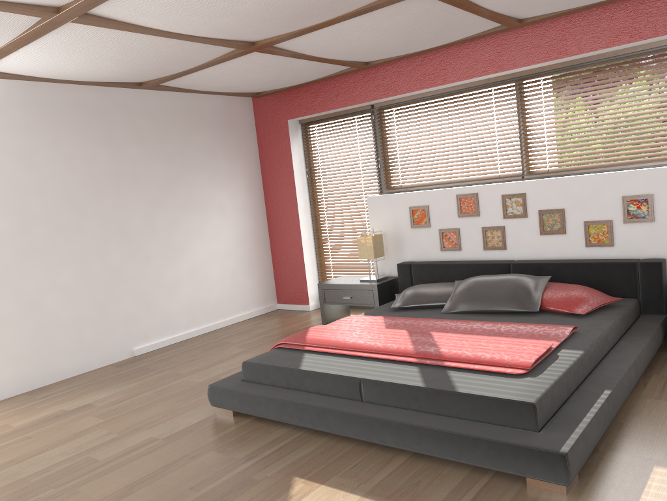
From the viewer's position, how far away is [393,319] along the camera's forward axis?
410 cm

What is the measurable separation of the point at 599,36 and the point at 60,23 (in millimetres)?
3630

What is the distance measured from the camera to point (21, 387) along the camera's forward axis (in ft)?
14.8

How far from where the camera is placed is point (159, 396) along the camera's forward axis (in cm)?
408

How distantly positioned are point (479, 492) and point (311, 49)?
325cm

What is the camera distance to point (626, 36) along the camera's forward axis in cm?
414

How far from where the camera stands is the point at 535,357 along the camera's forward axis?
9.55ft

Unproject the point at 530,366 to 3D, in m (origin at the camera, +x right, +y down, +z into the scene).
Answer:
(0.96, 0.57, 2.82)

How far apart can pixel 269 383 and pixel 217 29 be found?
2156 mm

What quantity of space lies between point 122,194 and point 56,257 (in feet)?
2.71

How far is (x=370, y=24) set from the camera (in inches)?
150

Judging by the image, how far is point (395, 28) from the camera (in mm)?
3908

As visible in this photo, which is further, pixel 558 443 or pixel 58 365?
pixel 58 365

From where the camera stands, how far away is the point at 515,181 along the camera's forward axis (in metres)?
5.00

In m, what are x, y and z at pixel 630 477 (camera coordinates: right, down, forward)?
(1.22, 0.93, 2.38)

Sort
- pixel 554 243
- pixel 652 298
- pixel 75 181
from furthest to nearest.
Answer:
pixel 75 181 → pixel 554 243 → pixel 652 298

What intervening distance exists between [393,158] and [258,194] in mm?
1706

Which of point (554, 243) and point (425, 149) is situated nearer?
point (554, 243)

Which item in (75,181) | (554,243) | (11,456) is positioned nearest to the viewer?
(11,456)

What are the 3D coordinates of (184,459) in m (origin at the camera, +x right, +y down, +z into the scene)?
(-0.78, 1.09, 3.01)

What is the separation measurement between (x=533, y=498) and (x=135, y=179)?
4343 mm

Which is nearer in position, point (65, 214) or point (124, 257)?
point (65, 214)

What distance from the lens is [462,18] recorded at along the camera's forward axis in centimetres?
394
